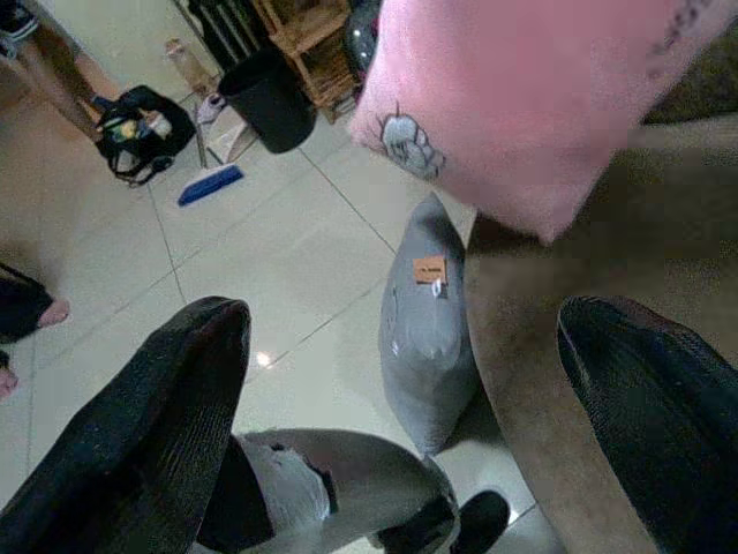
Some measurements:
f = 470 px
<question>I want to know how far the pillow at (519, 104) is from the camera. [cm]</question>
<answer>About 38.2 cm</answer>
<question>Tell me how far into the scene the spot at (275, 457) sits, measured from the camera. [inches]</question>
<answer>About 11.9 in</answer>
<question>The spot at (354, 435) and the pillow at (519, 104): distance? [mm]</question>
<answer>About 311 mm</answer>
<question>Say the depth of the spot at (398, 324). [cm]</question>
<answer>About 65.0 cm</answer>
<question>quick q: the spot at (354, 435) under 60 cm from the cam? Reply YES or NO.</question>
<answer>YES</answer>
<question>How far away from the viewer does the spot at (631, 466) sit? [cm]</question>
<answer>About 8.0 cm</answer>
